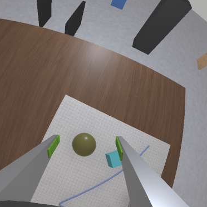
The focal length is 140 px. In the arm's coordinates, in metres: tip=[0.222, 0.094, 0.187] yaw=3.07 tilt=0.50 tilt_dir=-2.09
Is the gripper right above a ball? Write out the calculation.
Ball: pixel (84, 144)
Going straight down, the gripper lands at: (72, 142)
Gap right in the picture ≈ 0.027 m
Gap up in the picture ≈ -0.004 m
Picture right, in the arm's axes = (cos(yaw), sin(yaw)) = (cos(3.07), sin(3.07)) = (-0.997, 0.072)
Picture up, in the arm's axes = (-sin(yaw), cos(yaw)) = (-0.072, -0.997)
Move = gap right × picture right + gap up × picture up = 0.027 × (-0.997, 0.072) + (-0.004) × (-0.072, -0.997) = (-0.027, 0.006) m
Goal = tip + move = (0.222, 0.094) + (-0.027, 0.006) = (0.195, 0.100) m
Length of the move = √((-0.027)² + 0.006²) = 0.028 m
Lined up (within 0.02 m)? 0.028 ≥ 0.02, so no
